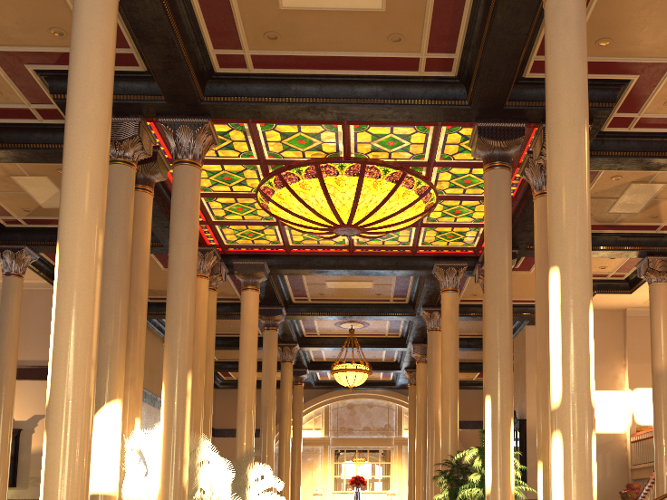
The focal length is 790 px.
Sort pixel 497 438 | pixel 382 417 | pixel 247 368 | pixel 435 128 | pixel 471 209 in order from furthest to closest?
pixel 382 417
pixel 247 368
pixel 471 209
pixel 435 128
pixel 497 438

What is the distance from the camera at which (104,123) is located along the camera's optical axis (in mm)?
6887

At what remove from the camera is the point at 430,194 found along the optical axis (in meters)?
12.9

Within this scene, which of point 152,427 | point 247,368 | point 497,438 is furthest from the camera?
point 152,427

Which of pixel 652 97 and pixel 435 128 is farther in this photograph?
pixel 435 128

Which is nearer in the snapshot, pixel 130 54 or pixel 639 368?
pixel 130 54

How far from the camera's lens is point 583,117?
668cm

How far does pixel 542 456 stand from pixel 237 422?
269 inches

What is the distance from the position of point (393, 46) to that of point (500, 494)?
17.4 feet

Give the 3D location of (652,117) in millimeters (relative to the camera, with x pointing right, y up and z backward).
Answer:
(4188, 1734, -10663)

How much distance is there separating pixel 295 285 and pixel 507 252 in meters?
9.12

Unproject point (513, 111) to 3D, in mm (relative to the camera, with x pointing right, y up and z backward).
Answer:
(2195, 1669, -10091)

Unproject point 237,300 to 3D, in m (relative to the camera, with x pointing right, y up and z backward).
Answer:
(-2.33, -1.25, -19.75)

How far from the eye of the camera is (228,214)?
14326 millimetres

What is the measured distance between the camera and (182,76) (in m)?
9.61

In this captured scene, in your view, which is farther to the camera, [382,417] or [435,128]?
[382,417]

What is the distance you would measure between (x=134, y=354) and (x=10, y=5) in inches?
163

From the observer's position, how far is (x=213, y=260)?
15.2 metres

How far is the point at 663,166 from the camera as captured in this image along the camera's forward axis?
37.3 ft

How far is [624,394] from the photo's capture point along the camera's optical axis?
19.8 metres

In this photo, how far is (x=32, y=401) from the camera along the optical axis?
17978mm

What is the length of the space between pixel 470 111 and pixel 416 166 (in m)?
2.14

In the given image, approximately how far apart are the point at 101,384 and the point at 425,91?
5.23 m
